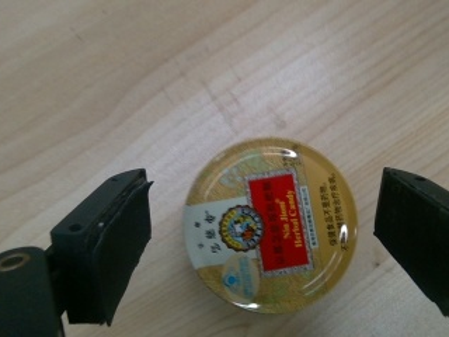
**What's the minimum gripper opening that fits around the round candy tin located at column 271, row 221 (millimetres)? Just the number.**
65

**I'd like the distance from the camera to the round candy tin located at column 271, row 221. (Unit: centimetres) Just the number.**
11.5

